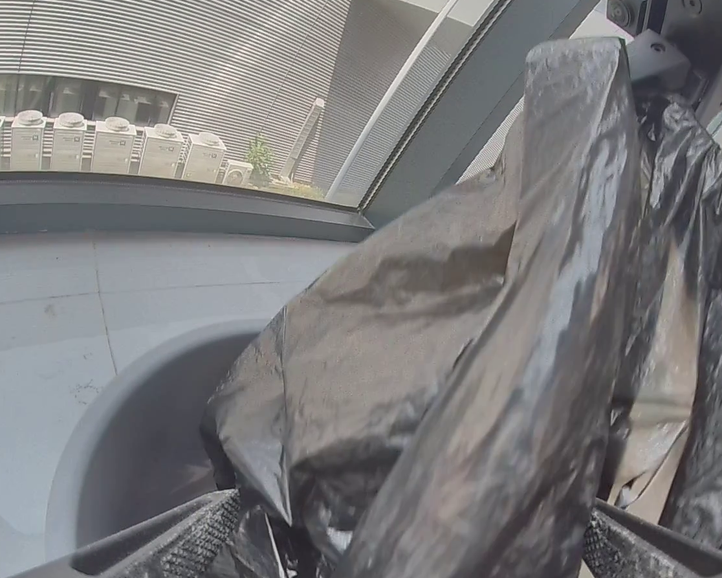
Operator: Tell me the distance from the viewpoint to pixel column 261, row 280. Give it in centimeters.
Robot: About 59.5 cm from the camera.
Operator: From pixel column 261, row 280, how far is pixel column 360, row 94, in centimeters?
Robot: Somewhere around 45.2 cm.
Operator: What is the distance between the camera and pixel column 360, row 94, in centimeters?
Robot: I'd say 69.1 cm.
Operator: which one closer to camera, pixel column 80, row 314 or pixel column 321, row 102?
Robot: Pixel column 80, row 314 is closer to the camera.
Operator: I need the depth offset of pixel column 89, row 207 relative to pixel column 120, row 399, please. Give it in centimeters.
Robot: About 32.4 cm.
Operator: What's the depth to pixel column 242, row 156, in centimeters?
Robot: Roughly 66.0 cm from the viewpoint.
